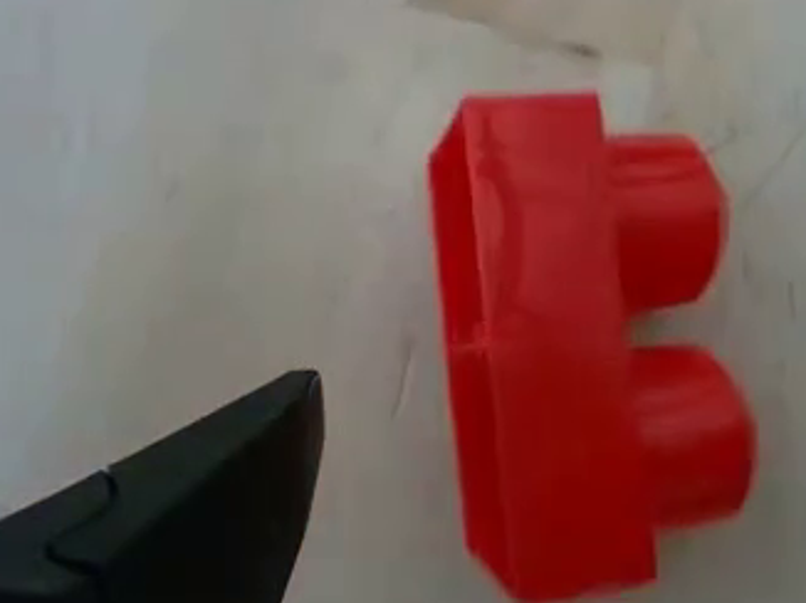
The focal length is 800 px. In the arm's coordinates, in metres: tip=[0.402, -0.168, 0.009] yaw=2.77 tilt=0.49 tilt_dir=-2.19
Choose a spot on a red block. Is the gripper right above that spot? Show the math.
Red block: at (582, 381)
Going straight down, the gripper lands at: (582, 399)
Error right in the image ≈ -0.002 m
Error up in the image ≈ 0.003 m
Image right, in the arm's axes = (cos(yaw), sin(yaw)) = (cos(2.77), sin(2.77)) = (-0.932, 0.363)
Image up, in the arm's axes = (-sin(yaw), cos(yaw)) = (-0.363, -0.932)
Move = error right · image right + error up · image up = -0.002 · (-0.932, 0.363) + 0.003 · (-0.363, -0.932) = (0.001, -0.004) m
Target = tip + move = (0.402, -0.168) + (0.001, -0.004) = (0.403, -0.172) m
Distance to move = √(0.001² + (-0.004)²) = 0.004 m
Lined up (within 0.02 m)? 0.004 < 0.02, so yes
